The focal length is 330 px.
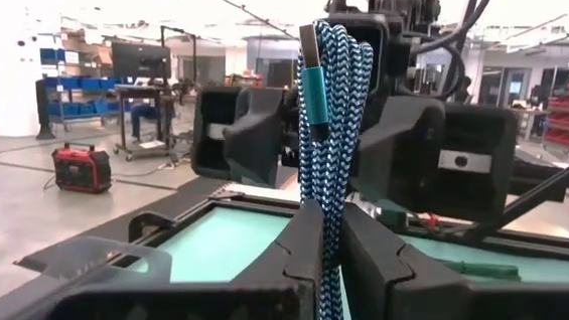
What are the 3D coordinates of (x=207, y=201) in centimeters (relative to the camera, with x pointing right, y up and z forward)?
(-16.4, -9.0, 71.6)

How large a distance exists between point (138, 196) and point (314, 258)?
117.84 inches

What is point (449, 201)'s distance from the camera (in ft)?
0.514

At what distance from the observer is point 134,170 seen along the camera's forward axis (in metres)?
3.479

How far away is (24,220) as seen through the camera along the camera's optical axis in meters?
2.310

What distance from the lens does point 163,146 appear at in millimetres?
3877

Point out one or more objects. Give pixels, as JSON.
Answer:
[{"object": "blue cable", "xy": [329, 146]}]

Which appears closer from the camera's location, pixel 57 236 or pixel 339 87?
pixel 339 87

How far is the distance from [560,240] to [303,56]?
69.0 centimetres

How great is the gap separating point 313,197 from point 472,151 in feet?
0.329

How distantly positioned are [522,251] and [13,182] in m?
3.724

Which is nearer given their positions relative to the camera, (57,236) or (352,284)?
(352,284)

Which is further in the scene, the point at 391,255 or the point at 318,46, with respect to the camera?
the point at 318,46

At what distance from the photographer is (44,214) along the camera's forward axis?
7.888 feet

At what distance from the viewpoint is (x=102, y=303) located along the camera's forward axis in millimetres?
36

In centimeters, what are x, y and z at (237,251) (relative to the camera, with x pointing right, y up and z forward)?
(-7.8, -15.1, 54.6)

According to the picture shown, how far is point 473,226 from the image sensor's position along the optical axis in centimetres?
57.7

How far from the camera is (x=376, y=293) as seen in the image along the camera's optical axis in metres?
0.062
